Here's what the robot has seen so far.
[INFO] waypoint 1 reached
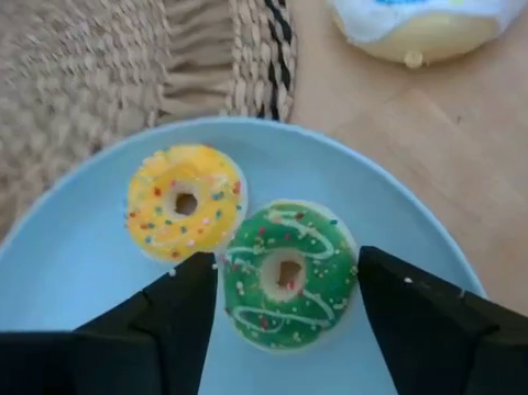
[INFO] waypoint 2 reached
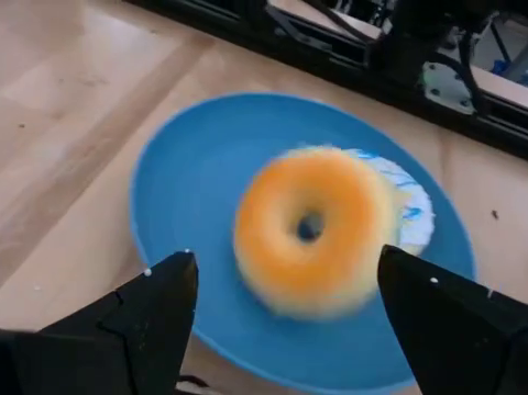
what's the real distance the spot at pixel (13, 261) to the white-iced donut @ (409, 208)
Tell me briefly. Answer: Straight line: 0.196 m.
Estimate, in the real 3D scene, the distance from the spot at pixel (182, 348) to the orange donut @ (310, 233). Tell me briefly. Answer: They're about 0.094 m apart.
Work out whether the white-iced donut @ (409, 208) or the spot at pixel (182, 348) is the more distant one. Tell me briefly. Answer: That would be the white-iced donut @ (409, 208).
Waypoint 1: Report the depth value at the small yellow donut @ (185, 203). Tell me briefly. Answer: Roughly 0.131 m from the viewpoint.
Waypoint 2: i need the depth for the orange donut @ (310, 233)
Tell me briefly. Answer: Close to 0.170 m.
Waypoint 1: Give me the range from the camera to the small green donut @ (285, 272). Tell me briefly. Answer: About 0.112 m.
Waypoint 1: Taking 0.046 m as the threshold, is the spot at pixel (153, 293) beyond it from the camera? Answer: Yes
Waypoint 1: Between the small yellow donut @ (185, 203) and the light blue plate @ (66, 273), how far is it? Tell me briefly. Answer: They're about 0.059 m apart.
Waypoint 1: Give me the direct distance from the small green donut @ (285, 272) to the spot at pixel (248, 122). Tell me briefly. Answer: Looks like 0.057 m.
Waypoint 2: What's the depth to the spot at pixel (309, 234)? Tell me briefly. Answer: 0.170 m or so.
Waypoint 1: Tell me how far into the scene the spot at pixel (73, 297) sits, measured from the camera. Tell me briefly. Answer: I'd estimate 0.139 m.
